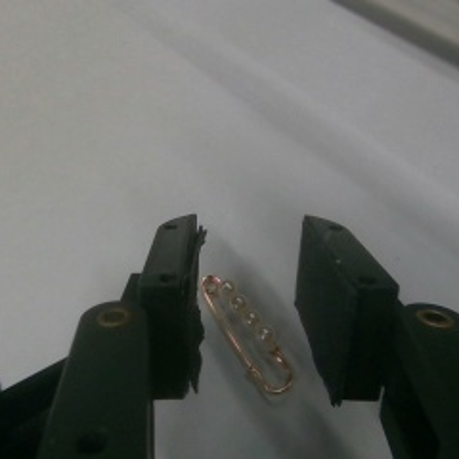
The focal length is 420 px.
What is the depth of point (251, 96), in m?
0.16
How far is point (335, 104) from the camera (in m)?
0.15
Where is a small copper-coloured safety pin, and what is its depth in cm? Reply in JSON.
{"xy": [247, 335], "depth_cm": 11.7}
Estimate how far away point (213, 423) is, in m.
0.11
